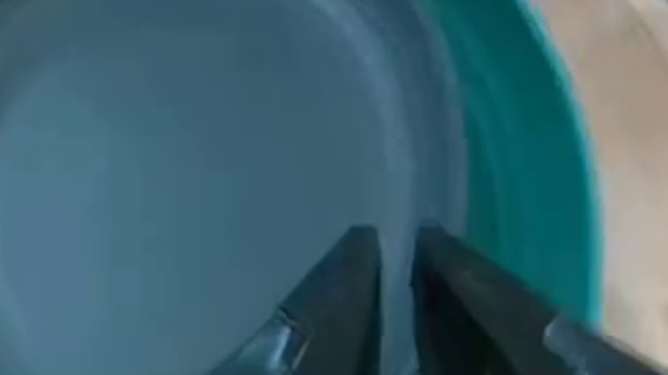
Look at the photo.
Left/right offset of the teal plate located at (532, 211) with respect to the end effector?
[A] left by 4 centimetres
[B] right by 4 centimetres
[B]
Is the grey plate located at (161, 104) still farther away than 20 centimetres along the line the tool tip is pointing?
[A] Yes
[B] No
[B]
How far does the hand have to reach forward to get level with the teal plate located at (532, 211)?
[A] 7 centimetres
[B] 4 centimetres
[A]
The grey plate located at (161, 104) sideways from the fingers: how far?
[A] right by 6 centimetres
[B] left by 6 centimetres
[B]
